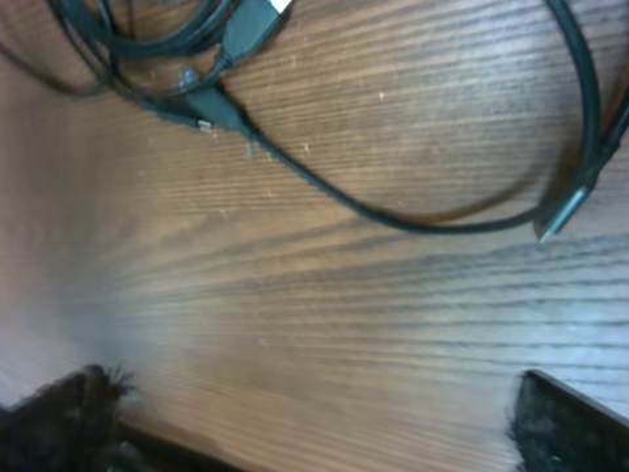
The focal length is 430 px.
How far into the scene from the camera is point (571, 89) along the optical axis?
0.441 feet

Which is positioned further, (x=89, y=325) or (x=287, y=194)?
(x=89, y=325)

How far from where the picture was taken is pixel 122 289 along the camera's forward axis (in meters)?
0.319

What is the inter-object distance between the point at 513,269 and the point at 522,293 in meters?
0.011

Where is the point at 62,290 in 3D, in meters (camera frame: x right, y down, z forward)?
(-0.219, 0.047, 0.371)

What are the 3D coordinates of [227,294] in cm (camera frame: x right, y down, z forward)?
(-5.3, 3.5, 25.9)

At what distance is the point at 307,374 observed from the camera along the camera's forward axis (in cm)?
25.0

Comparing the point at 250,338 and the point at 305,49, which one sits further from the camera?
the point at 250,338

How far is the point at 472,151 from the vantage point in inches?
6.17

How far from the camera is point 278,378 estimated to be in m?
0.265

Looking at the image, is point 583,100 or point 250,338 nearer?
point 583,100

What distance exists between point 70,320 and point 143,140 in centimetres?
22.7

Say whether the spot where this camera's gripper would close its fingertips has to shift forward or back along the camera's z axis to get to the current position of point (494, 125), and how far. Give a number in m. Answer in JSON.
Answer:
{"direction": "forward", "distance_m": 0.055}

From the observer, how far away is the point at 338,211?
196 millimetres

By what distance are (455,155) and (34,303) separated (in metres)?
0.423

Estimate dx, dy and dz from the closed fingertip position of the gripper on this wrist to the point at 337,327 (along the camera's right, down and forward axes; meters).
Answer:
(0.011, 0.013, 0.129)

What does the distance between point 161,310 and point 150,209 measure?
79mm

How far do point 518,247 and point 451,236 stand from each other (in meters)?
0.025

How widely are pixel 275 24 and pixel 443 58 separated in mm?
71

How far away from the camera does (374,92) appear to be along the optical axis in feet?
0.550

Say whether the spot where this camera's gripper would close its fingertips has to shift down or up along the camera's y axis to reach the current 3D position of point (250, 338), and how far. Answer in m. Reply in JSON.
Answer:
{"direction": "down", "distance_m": 0.029}

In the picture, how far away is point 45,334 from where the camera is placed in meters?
0.430

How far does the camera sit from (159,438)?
0.385m

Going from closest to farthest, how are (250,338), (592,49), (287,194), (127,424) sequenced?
(592,49)
(287,194)
(250,338)
(127,424)

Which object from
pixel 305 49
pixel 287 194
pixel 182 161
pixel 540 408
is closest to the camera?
pixel 540 408

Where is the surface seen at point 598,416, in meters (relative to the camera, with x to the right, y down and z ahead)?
(0.047, 0.030, 0.069)

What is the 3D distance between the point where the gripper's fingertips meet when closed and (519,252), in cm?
10.6
